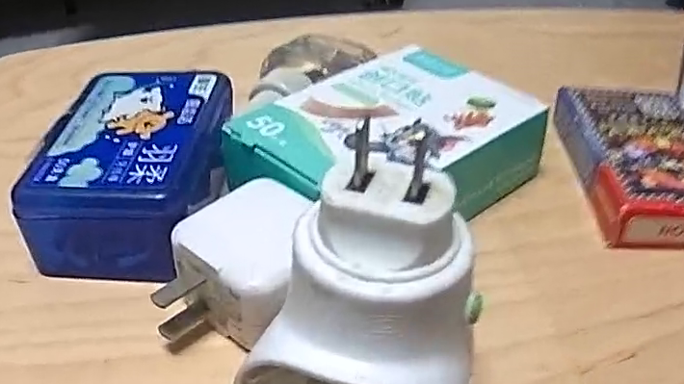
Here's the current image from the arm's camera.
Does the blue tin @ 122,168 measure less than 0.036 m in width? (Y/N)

N

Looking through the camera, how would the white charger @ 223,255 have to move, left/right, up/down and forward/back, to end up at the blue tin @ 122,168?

left: 0.034 m, up: 0.027 m and forward: 0.024 m

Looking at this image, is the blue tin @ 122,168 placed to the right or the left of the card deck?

left

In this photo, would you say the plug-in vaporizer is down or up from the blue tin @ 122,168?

down

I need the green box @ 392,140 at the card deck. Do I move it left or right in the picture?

right

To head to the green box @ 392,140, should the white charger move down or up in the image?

up

